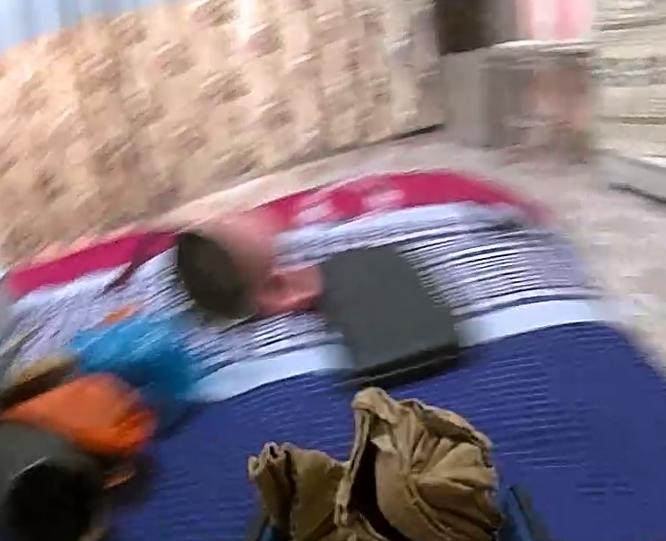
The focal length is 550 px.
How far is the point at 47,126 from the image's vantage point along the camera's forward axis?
207.6 centimetres

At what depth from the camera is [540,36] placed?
98.24 inches

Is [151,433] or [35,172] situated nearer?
[151,433]

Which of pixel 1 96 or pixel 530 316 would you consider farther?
pixel 1 96

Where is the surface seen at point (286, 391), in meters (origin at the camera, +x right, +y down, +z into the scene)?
(-0.027, 0.069, 0.312)

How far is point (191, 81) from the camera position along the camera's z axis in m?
2.372

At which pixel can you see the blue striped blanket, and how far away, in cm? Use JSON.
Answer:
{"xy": [570, 412], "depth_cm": 25.4}

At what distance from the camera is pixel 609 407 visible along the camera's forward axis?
0.253 metres

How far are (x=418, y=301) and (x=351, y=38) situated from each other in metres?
2.608

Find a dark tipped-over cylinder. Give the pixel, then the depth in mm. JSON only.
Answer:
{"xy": [41, 484], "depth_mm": 208}

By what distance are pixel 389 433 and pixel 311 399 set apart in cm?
18.9

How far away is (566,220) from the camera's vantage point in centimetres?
175.0

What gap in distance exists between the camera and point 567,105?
237.4 cm

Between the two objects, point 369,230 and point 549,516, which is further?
point 369,230

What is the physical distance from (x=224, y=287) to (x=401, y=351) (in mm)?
147

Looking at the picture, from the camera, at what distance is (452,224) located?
457 mm

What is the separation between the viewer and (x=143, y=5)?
2119mm

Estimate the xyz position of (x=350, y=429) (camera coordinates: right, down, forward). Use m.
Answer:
(0.008, 0.081, 0.273)

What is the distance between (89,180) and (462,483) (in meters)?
2.454
